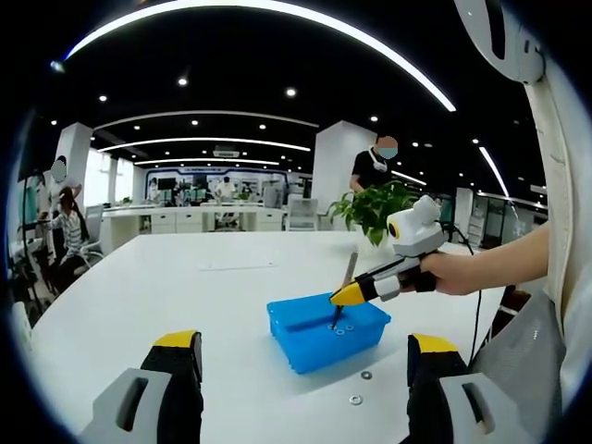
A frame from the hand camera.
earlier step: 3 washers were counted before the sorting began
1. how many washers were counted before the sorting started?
3 washers were counted before the sorting began.
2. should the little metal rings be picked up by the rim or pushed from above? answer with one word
rim
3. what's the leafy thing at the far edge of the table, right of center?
a green plant
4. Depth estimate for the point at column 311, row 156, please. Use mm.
5151
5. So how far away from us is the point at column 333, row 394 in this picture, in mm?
183
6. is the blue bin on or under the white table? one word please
on
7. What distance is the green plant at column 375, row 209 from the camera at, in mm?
701
